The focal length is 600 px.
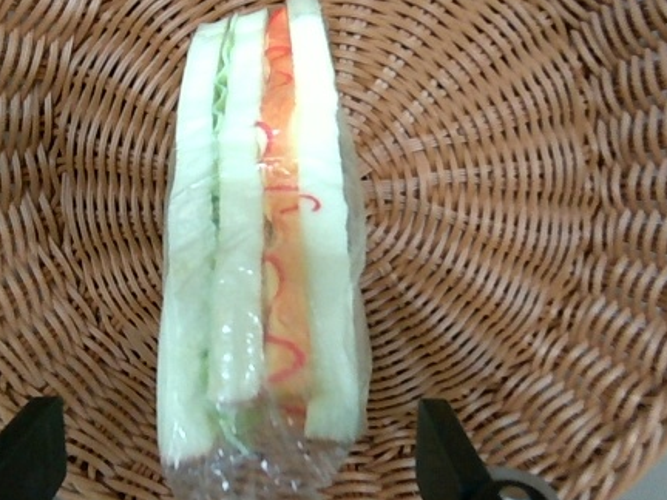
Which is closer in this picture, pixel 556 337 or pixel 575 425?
pixel 575 425

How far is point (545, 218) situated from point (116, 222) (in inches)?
6.71

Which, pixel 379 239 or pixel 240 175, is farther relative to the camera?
pixel 379 239

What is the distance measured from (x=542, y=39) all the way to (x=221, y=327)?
16.5 centimetres

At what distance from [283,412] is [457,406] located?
0.14 m

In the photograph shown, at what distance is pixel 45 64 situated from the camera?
0.716 feet

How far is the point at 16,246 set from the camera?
22.8 centimetres

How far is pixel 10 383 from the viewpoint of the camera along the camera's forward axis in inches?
8.69

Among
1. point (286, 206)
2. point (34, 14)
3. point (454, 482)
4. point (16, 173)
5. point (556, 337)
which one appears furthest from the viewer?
point (556, 337)

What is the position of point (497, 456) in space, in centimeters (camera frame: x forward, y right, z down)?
(23.9, 6.2, 7.9)

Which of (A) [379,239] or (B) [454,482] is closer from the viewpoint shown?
(B) [454,482]

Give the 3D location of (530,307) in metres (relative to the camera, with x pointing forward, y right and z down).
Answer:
(0.246, 0.078, 0.023)

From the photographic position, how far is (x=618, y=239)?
0.768ft

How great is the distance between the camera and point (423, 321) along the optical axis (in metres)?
0.25

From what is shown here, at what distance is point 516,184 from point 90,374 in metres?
0.19

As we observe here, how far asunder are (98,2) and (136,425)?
0.17 m

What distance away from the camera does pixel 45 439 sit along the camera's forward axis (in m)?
0.14

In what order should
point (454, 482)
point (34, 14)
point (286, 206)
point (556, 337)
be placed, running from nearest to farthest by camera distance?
point (454, 482) < point (286, 206) < point (34, 14) < point (556, 337)

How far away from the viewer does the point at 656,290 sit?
220 millimetres

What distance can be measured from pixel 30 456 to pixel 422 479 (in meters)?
0.09

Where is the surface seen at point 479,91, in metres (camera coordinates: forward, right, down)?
(0.227, 0.055, -0.060)

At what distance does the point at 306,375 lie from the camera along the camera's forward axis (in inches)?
5.52

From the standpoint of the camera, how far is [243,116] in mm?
174
